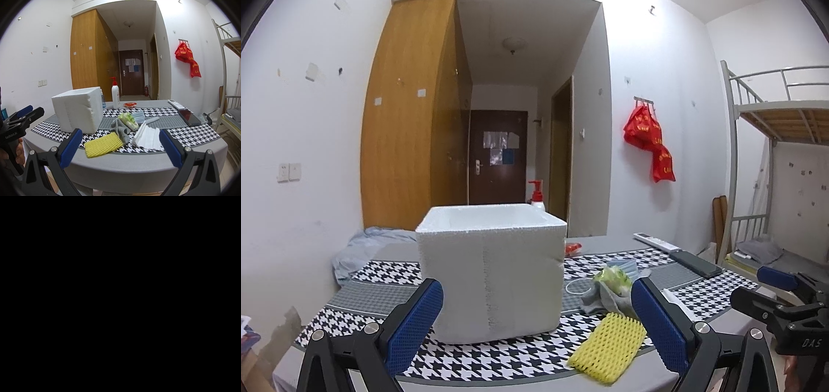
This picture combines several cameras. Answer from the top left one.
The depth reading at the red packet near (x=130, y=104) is twenty-three inches.
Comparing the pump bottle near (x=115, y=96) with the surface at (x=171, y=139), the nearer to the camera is the surface at (x=171, y=139).
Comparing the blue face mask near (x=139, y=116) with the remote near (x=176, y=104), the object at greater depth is the remote.
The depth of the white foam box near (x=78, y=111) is twelve inches.
